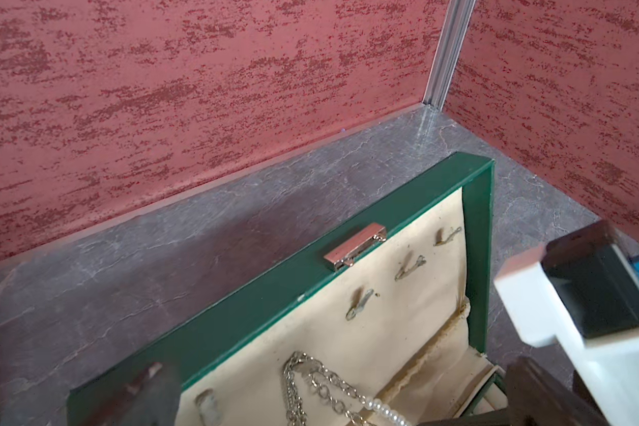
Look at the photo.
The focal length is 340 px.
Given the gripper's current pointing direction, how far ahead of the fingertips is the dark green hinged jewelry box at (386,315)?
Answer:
I'd say 9.3 cm.
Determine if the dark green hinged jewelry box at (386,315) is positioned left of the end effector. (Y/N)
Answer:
N
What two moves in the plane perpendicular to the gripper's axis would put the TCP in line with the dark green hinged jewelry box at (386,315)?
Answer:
Shift 2.9 cm right and 7.9 cm down.
